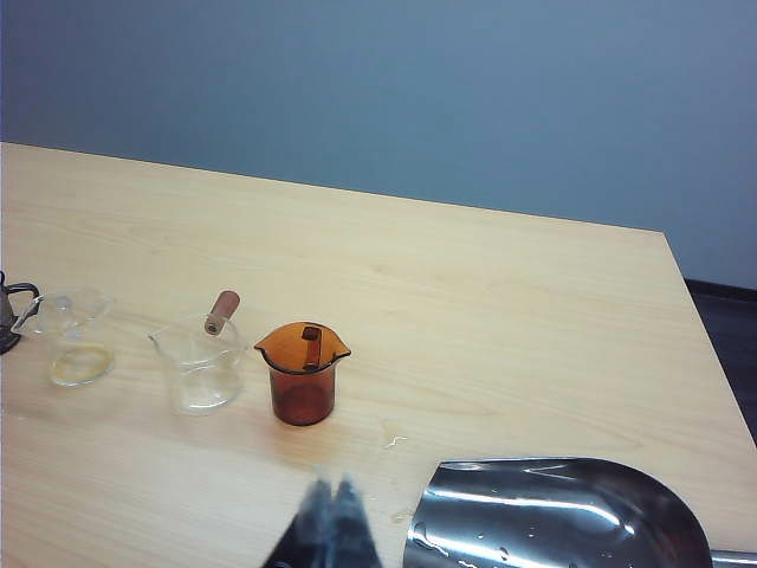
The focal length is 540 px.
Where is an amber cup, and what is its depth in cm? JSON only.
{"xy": [303, 352], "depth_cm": 42.8}
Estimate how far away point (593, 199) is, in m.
1.868
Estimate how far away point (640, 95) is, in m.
1.658
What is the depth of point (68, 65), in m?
1.906
